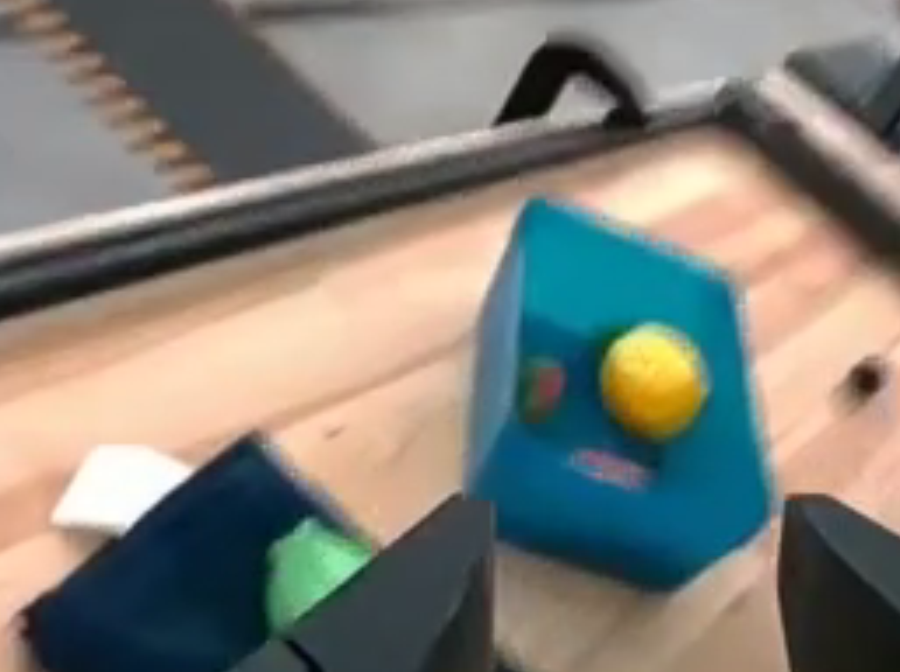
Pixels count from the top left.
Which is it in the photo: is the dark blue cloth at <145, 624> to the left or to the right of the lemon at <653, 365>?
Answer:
left
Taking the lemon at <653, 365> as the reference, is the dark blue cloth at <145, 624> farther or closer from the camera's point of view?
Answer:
closer
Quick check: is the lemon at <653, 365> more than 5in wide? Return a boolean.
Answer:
false
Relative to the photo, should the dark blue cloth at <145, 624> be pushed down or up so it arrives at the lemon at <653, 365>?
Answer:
up
